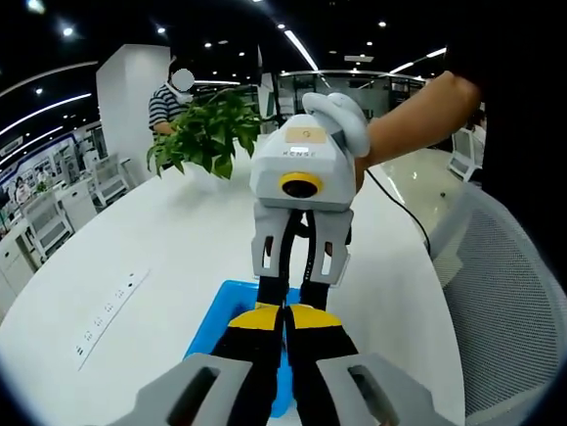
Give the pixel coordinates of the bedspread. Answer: not visible
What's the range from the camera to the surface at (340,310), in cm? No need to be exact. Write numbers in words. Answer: twenty-seven centimetres
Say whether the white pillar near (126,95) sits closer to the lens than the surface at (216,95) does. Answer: no
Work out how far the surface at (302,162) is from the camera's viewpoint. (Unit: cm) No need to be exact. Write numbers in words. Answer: eleven centimetres
